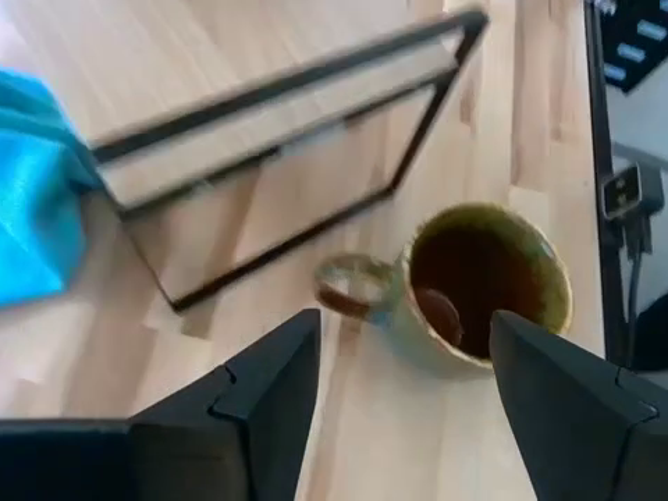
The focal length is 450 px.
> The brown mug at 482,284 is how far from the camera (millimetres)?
316 millimetres
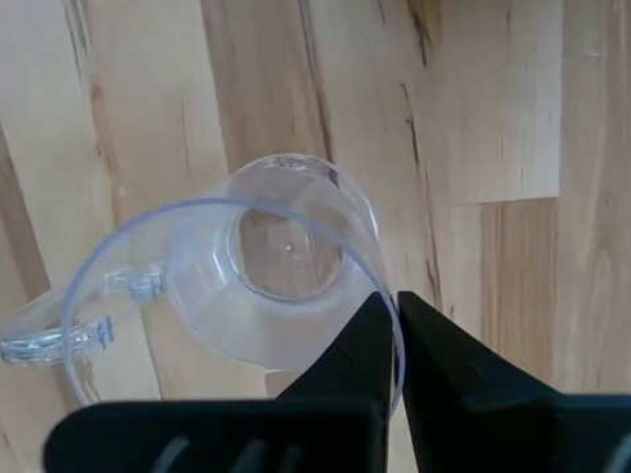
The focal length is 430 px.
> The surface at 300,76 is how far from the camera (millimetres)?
162 millimetres
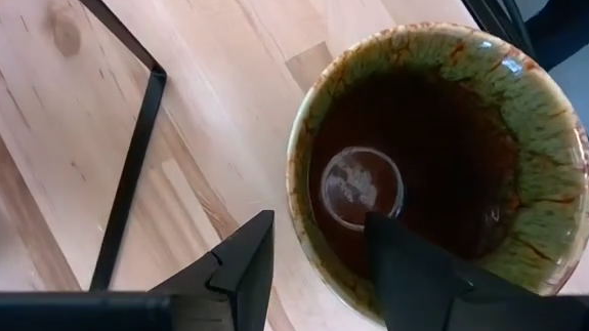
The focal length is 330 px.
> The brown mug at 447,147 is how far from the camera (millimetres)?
154 millimetres
